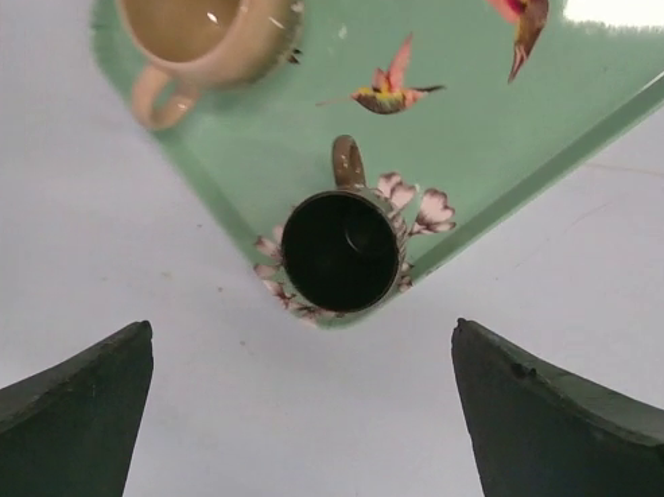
### Which direction in the camera image, left or right, would you advise sending the gripper so it ends up farther from the mug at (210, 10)?
right

### Using clock directions with 12 straight ahead, is the mug nearer 3 o'clock or 9 o'clock for someone in front of the camera facing it?
3 o'clock

